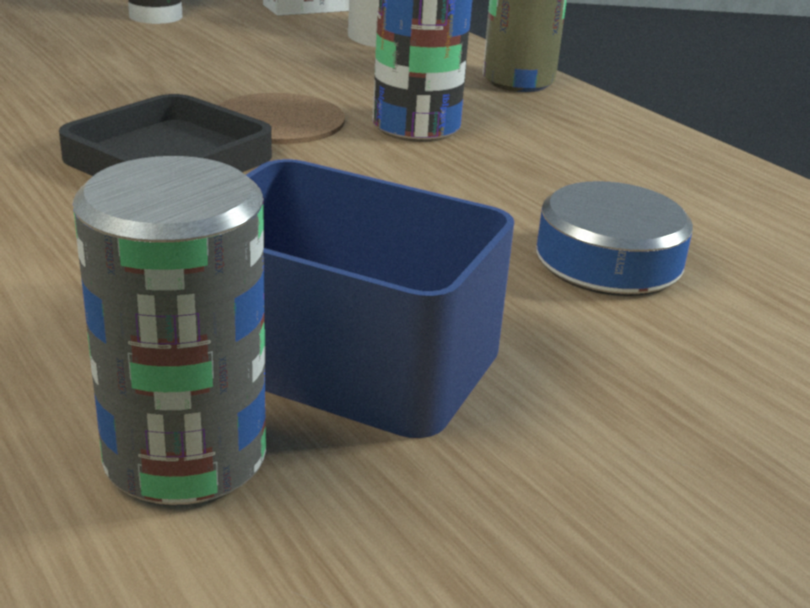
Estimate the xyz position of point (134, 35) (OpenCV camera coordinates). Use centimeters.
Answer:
(-24.5, -24.2, 93.6)

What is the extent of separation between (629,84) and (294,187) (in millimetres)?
2507

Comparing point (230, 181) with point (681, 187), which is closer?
point (230, 181)

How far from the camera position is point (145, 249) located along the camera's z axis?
1.124 ft

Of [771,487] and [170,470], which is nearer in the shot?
[170,470]

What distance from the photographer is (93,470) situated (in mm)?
419

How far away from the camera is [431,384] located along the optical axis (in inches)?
17.18

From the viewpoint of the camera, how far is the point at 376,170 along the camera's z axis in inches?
27.64

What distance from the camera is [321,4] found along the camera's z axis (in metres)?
1.035

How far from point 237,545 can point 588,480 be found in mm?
147

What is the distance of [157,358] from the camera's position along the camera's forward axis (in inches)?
14.34

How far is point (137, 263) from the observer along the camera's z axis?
0.346 metres

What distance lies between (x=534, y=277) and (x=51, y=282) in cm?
26.2

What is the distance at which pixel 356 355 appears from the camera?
440 millimetres

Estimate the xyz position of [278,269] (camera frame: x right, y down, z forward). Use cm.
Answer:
(-5.4, -1.4, 43.8)

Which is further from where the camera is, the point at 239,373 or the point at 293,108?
the point at 293,108

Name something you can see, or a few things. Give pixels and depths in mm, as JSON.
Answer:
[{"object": "tray", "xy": [165, 134], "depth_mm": 727}]

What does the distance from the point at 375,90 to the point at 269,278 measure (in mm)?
345
